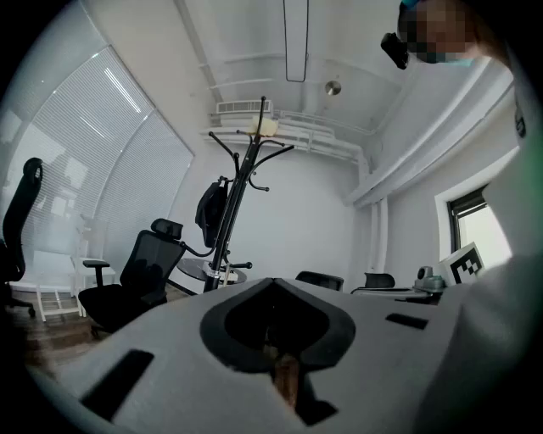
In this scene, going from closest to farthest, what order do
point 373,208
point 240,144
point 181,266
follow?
1. point 181,266
2. point 373,208
3. point 240,144

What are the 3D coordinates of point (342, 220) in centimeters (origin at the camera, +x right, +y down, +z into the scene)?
(106.9, 8.6, 179.1)

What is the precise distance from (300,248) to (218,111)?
246.7 cm

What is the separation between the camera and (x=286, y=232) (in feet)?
6.009

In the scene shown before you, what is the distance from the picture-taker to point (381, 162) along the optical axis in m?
1.391

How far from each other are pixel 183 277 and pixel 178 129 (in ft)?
7.925

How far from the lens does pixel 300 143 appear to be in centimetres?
185.2

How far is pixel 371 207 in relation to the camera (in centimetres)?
172.3

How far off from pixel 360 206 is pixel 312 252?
3.298 feet

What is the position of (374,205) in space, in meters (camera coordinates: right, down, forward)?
(1.404, -0.131, 1.470)

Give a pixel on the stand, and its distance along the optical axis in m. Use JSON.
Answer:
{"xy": [237, 199], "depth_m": 0.472}

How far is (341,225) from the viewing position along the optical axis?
69.78 inches

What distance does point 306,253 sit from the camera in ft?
5.645

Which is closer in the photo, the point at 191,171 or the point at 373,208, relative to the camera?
the point at 373,208

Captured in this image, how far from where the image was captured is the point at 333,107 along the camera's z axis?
4.997ft

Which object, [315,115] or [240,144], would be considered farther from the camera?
[240,144]

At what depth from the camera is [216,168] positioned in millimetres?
2266

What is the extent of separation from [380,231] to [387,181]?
1.960 ft
